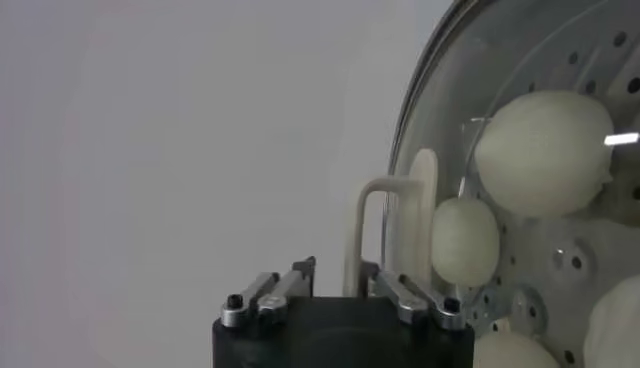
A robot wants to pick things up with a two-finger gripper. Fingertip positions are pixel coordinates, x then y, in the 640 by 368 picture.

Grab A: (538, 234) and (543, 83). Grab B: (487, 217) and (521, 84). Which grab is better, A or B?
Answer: A

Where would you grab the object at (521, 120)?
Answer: [[540, 238], [564, 72]]

